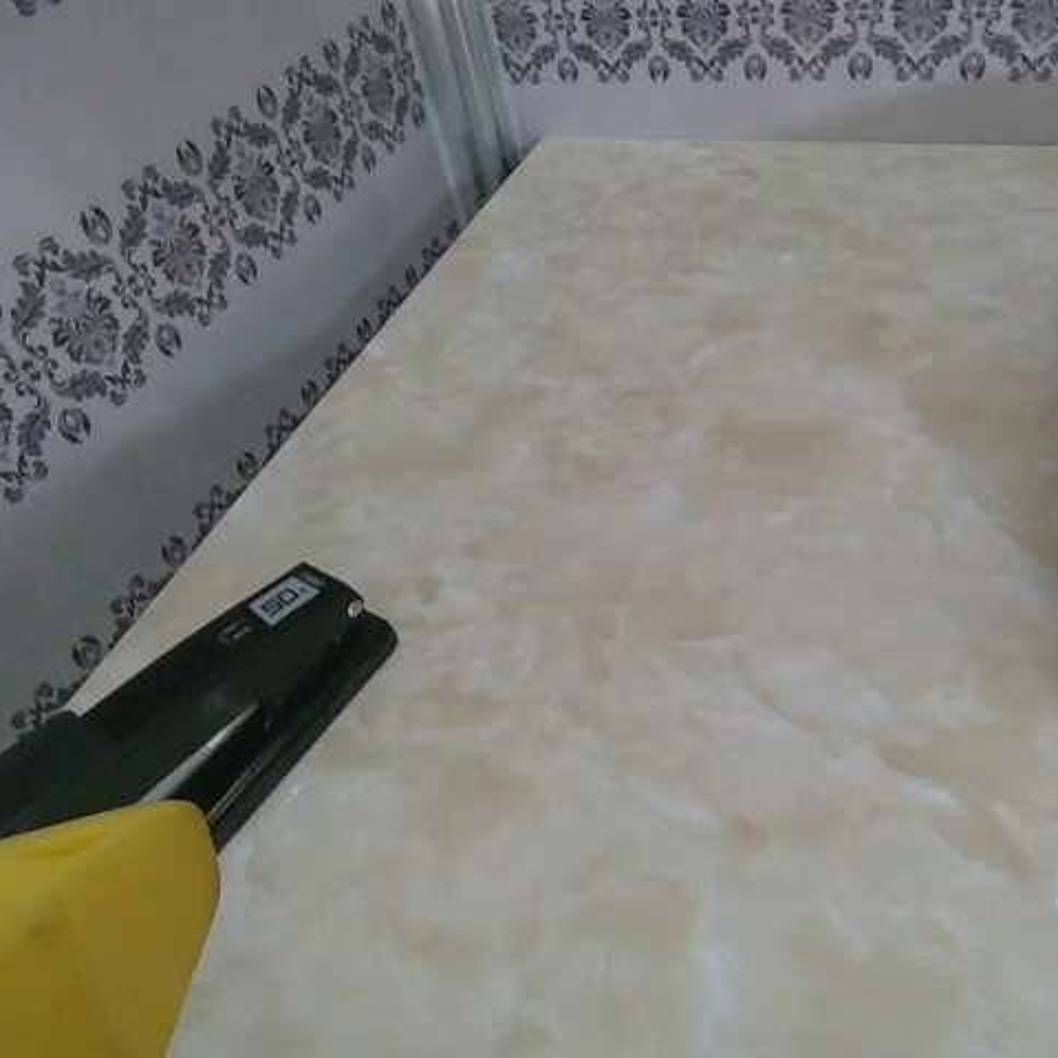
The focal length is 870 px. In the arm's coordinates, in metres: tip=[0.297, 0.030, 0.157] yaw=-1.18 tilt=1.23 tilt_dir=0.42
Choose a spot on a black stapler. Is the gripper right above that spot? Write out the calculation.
Black stapler: at (166, 715)
Spot straight below the gripper: below the image
Error right in the image: about -0.143 m
Error up in the image: about 0.090 m
Image right, in the arm's axes = (cos(yaw), sin(yaw)) = (cos(-1.18), sin(-1.18)) = (0.381, -0.925)
Image up, in the arm's axes = (-sin(yaw), cos(yaw)) = (0.925, 0.381)
Move = error right * image right + error up * image up = -0.143 * (0.381, -0.925) + 0.090 * (0.925, 0.381) = (0.029, 0.167) m
Target = tip + move = (0.297, 0.030) + (0.029, 0.167) = (0.326, 0.197) m
Distance to move = sqrt(0.029^2 + 0.167^2) = 0.169 m
Lined up (within 0.02 m)? 0.169 >= 0.02, so no
